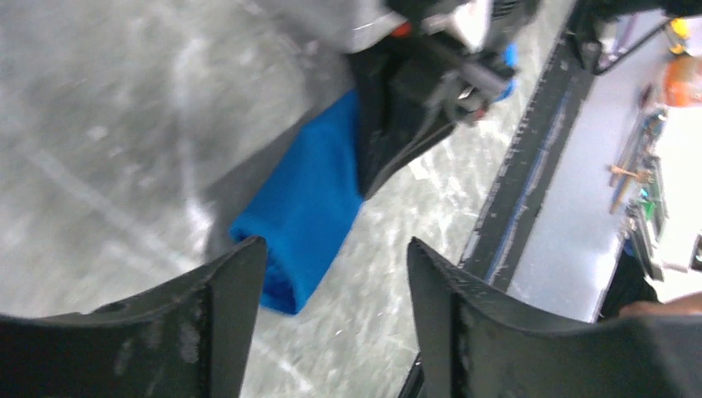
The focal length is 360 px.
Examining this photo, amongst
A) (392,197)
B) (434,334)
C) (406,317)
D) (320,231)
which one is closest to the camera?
(434,334)

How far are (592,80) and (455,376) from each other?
22.57 inches

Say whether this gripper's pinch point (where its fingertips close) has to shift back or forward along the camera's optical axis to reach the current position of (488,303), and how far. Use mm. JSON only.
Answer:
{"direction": "back", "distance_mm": 69}

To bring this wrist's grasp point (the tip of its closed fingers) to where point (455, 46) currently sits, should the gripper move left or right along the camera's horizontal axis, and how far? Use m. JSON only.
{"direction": "right", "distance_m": 0.049}

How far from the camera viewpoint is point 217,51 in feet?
0.624

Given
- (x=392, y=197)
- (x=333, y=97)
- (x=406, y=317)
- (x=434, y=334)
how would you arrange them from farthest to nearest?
(x=406, y=317), (x=392, y=197), (x=333, y=97), (x=434, y=334)

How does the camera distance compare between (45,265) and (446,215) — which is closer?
(45,265)

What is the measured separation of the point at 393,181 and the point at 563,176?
13.35 inches

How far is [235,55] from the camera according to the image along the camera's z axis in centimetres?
19.7

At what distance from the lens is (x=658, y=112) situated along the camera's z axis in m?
0.728

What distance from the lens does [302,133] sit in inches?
8.76

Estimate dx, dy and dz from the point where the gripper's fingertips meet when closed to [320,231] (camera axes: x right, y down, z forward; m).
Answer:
(-0.012, 0.001, 0.069)

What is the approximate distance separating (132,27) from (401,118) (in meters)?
0.134

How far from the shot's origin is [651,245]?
87.1 cm

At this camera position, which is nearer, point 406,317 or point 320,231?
point 320,231

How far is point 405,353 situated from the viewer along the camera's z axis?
0.345 m

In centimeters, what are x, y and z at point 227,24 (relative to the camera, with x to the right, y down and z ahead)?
(-6.6, -9.5, 19.1)

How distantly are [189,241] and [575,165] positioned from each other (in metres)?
0.541

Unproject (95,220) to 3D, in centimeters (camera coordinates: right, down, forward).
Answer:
(-12.2, 0.9, 16.9)

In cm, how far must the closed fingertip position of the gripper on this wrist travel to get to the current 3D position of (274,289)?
7.8

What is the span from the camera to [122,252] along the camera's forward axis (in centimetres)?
17.9

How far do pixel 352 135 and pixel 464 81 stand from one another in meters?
0.089

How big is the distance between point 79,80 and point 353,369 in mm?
273

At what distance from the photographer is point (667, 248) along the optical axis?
36.42 inches

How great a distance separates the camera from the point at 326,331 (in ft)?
0.903

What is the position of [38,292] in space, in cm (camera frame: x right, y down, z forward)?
(-14.1, 4.1, 16.0)

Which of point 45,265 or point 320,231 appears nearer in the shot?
point 45,265
